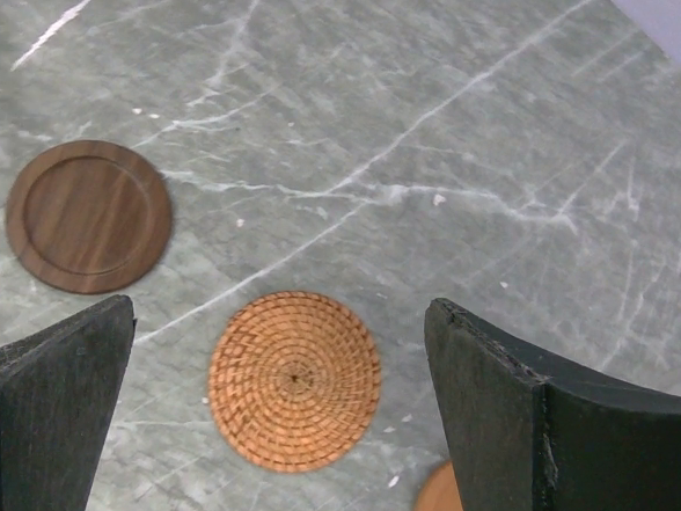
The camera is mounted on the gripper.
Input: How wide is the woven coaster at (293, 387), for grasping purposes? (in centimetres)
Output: 10.6 cm
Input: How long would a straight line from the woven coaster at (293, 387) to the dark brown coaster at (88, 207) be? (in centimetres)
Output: 15.9 cm
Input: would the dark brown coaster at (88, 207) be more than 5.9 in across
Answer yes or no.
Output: no
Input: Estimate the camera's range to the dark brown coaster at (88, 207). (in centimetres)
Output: 28.7 cm
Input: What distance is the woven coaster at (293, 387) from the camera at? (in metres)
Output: 0.302 m
